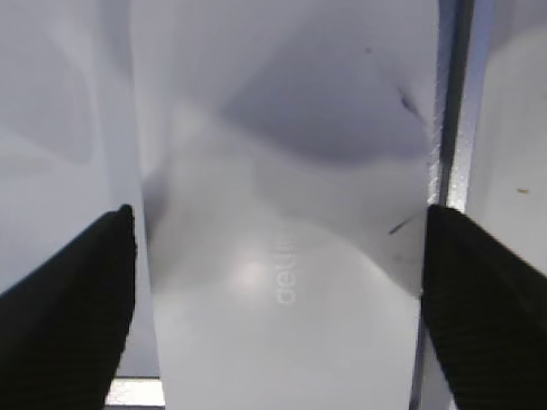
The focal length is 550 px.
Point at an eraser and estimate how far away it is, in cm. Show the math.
Location: (284, 161)
Opposite edges: (143, 178), (429, 178)
Span in pixels = 429 - 143 = 286 px
Physical span: about 6.0 cm
Depth = focal length * physical span / span in pixels = 550 * 6.0 / 286 = 11.5 cm
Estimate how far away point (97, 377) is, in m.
0.094
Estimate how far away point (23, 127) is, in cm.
14.7
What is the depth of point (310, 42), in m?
0.109
